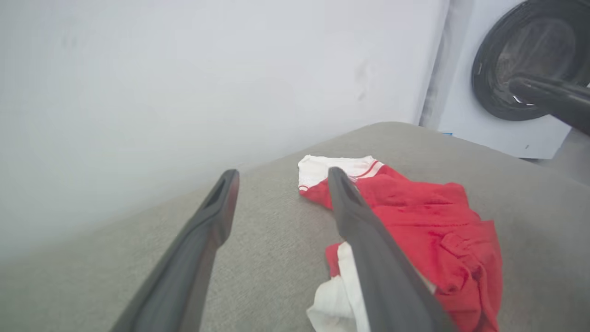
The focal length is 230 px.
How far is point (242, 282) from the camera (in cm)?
23.6
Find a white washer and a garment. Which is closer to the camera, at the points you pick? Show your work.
White washer: pixel (445, 107), depth ≈ 108.2 cm
Garment: pixel (447, 241), depth ≈ 18.5 cm
Depths: 18.5 < 108.2
Answer: garment
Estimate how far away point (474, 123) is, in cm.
105.9
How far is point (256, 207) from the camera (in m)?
0.339
